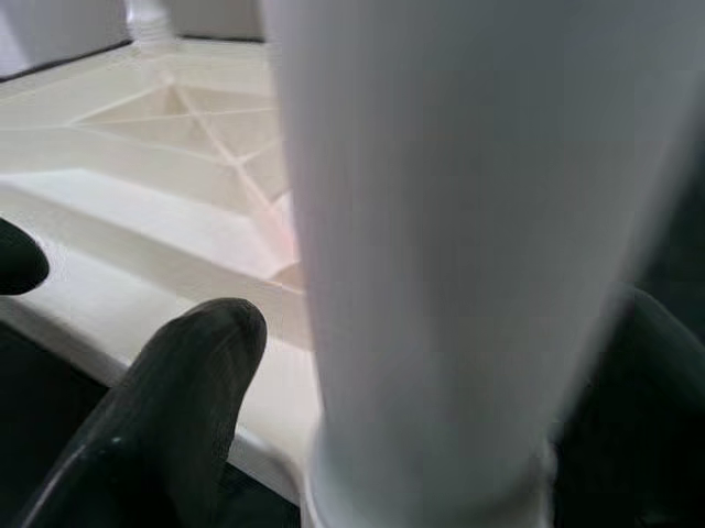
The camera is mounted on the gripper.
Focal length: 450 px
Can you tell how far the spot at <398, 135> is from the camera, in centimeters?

Approx. 4.3 cm.

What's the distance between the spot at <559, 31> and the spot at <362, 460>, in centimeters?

Approx. 5.8 cm.

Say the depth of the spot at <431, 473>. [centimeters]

Approx. 6.1 cm.

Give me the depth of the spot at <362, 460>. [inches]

Approx. 2.5 in.

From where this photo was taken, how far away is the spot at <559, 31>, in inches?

Approx. 1.6 in.

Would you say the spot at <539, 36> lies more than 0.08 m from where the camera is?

No.

